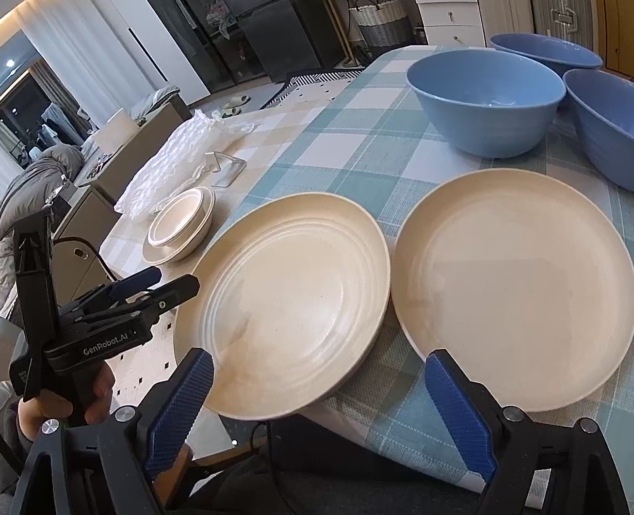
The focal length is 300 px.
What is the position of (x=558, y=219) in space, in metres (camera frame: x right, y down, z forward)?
(0.228, -0.041, 0.210)

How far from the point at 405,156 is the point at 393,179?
4.7 cm

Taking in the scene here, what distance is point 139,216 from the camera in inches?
27.23

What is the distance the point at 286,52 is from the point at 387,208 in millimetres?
2443

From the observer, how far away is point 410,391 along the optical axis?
0.637ft

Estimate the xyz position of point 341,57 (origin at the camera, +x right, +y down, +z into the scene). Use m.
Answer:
(0.210, -1.762, 2.167)

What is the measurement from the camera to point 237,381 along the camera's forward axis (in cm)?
23.0

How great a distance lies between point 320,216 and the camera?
0.969ft

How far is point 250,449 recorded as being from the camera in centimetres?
31.5

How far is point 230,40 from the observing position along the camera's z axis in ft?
7.247

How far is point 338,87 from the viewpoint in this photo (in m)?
1.729

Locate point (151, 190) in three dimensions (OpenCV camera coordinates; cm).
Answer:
(-44.5, -18.6, 69.8)

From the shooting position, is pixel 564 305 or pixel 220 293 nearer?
pixel 564 305

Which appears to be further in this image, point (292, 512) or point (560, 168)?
point (560, 168)

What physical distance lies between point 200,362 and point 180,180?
2.482ft

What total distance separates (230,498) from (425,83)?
0.515 meters

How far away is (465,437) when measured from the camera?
0.071 m

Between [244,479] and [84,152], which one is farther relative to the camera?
[84,152]

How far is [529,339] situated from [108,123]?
1440 millimetres

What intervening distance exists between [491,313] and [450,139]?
203mm

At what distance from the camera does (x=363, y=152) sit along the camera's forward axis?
15.76 inches

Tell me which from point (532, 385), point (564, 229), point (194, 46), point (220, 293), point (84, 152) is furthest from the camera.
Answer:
point (194, 46)

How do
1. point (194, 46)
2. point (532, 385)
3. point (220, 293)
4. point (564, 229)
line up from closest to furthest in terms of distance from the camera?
1. point (532, 385)
2. point (564, 229)
3. point (220, 293)
4. point (194, 46)
